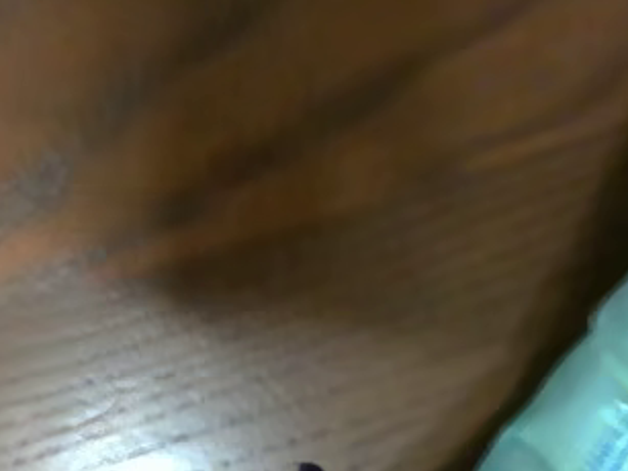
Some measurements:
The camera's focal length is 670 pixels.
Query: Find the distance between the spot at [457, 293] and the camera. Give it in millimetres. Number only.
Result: 138
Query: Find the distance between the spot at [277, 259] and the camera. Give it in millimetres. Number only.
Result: 133
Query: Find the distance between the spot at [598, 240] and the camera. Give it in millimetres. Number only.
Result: 140
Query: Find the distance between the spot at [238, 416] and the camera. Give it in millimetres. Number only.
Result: 135
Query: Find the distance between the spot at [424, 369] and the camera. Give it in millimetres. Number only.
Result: 139
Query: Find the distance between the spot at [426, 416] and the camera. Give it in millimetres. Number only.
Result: 140
